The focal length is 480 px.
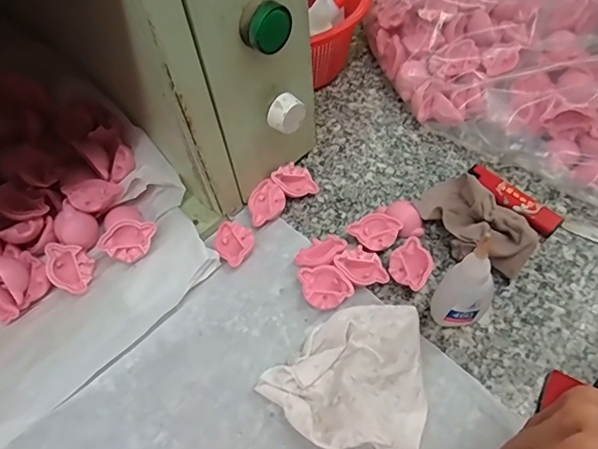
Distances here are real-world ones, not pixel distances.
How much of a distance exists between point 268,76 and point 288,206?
0.343 ft

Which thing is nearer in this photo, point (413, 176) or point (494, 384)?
point (494, 384)

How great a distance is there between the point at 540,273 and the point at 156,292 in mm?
264

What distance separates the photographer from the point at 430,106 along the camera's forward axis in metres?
0.405

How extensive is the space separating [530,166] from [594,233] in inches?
2.68

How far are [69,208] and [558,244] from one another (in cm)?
34.5

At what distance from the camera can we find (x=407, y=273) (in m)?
0.324

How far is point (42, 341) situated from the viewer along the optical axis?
0.310 meters

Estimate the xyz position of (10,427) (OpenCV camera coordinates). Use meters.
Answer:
(-0.174, 0.123, 0.289)

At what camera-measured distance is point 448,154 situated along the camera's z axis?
0.397 metres

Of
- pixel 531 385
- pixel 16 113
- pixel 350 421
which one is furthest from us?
pixel 16 113

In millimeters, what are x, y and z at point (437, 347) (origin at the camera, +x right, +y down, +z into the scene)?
(88, 78, 305)

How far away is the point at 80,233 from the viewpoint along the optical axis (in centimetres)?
33.0

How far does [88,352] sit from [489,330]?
258 millimetres

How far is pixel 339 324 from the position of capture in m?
0.296

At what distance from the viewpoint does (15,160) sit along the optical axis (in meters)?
0.332

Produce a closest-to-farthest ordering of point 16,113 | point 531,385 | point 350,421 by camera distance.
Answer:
1. point 350,421
2. point 531,385
3. point 16,113

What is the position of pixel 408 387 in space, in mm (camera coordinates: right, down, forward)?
(64, 96, 282)

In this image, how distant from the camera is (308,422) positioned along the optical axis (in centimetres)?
27.0

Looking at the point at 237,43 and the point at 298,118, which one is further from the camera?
the point at 298,118

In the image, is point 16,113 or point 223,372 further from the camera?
point 16,113

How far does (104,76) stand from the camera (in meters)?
0.370

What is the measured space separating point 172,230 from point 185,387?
4.34 inches
